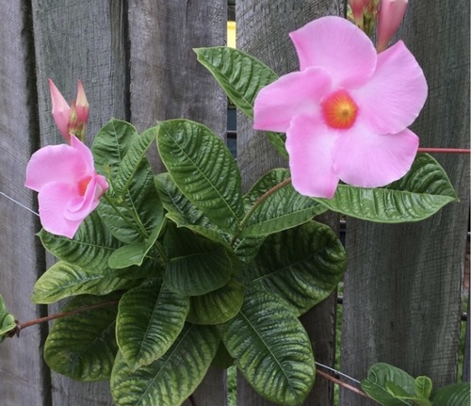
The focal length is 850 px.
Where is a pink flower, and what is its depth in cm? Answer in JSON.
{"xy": [345, 109], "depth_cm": 44.0}
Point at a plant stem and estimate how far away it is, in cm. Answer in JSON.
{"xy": [62, 315], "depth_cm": 59.8}
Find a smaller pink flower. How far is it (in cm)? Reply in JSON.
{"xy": [65, 186], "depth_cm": 49.2}
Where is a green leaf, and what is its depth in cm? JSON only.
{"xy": [398, 195], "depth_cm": 51.4}
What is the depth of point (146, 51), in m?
0.64
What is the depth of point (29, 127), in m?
0.69
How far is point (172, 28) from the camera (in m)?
0.63
